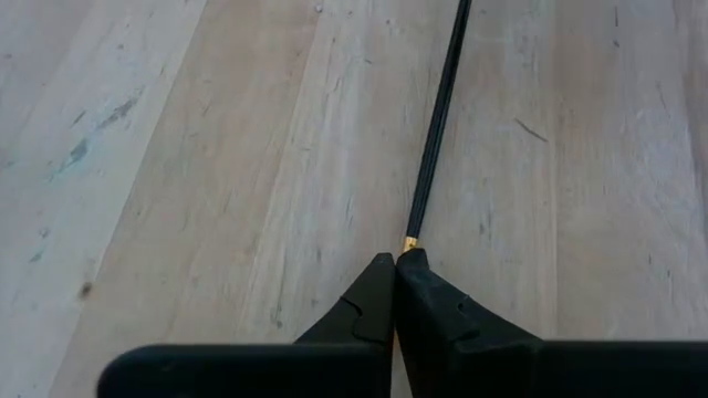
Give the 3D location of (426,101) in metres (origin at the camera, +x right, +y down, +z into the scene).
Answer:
(0.020, -0.030, 0.105)

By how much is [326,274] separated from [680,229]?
0.321 ft

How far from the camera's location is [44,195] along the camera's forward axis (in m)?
0.101

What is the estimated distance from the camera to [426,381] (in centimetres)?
7.3

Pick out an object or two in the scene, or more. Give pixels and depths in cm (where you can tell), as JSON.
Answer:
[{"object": "gold ring", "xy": [409, 243]}, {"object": "thin dark paint brush", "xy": [435, 132], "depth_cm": 10.4}]

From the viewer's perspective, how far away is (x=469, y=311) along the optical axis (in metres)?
0.068

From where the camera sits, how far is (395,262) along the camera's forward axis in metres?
0.098

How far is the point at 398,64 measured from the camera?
10.7 centimetres

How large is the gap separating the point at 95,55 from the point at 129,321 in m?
0.081

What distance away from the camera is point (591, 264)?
0.096 meters

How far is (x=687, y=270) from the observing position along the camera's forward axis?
9.6cm

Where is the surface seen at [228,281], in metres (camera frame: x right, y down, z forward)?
(-0.033, 0.020, 0.093)

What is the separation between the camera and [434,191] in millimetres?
101

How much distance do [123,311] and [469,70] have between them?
118 mm

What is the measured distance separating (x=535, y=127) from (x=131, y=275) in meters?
0.120
